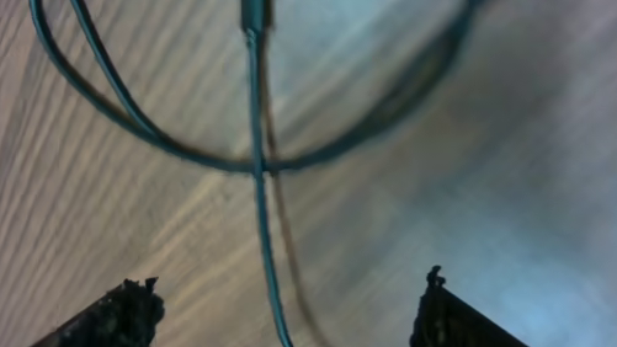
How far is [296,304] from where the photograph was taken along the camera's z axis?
8.11 inches

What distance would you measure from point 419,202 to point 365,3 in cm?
8.6

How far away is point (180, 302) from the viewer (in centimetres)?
22.2

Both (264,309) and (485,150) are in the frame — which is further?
(264,309)

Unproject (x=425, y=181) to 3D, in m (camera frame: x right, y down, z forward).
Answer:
(0.050, 0.003, 0.173)

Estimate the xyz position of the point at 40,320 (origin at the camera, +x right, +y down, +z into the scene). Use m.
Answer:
(-0.174, 0.095, 0.252)

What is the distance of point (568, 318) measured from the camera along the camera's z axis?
0.179 meters

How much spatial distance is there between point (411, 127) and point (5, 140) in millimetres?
219

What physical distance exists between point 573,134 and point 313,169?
10.3cm

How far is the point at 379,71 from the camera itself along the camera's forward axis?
0.163m

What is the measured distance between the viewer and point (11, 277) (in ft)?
0.809

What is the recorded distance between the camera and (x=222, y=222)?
20.0 cm

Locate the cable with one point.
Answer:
(262, 185)

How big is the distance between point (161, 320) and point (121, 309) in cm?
17.0

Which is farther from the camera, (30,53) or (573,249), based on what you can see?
(30,53)

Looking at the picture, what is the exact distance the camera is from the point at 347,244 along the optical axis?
0.622 ft

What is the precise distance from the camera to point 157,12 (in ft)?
0.570

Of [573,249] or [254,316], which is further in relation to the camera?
[254,316]
